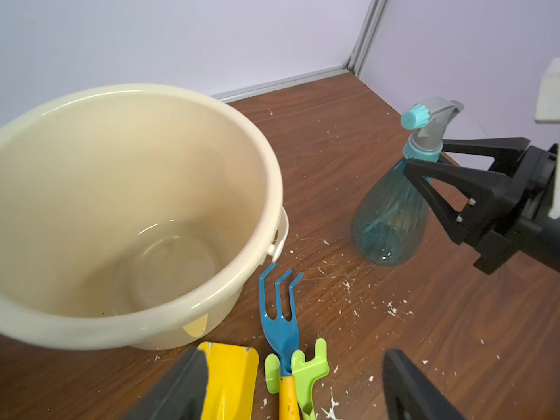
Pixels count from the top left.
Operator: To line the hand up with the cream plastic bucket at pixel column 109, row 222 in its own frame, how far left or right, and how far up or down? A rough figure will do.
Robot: 20 cm to the left, 7 cm down
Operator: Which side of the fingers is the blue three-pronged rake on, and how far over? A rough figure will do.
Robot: 1 cm to the left
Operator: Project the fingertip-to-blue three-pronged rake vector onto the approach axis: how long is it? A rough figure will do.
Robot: 14 cm
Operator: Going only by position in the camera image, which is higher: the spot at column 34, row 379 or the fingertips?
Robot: the fingertips
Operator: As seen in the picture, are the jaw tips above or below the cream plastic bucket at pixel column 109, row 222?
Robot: below
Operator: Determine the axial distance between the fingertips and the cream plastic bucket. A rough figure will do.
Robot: 19 cm
